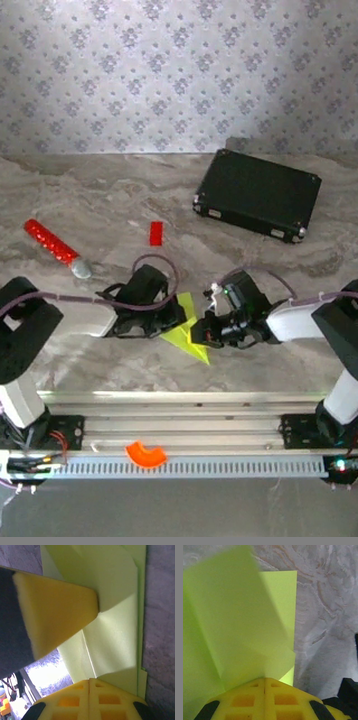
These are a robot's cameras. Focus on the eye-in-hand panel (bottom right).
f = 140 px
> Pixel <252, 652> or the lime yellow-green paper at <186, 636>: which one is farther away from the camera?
pixel <252, 652>
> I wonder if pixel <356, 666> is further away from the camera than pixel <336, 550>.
yes
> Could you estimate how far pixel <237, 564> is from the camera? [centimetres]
6.0
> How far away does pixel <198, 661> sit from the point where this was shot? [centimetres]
5.9
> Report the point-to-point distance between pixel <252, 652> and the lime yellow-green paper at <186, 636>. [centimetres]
3.5
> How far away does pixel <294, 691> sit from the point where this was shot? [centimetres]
7.3
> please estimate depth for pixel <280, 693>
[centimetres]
7.1
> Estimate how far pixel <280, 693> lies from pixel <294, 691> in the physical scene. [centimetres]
0.7
